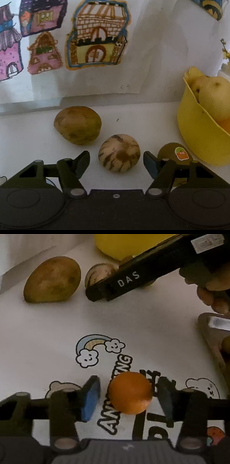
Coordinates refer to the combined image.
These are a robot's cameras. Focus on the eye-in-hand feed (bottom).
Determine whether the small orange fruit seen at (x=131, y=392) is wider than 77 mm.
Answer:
No.
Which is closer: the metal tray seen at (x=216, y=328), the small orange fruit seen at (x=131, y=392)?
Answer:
The small orange fruit.
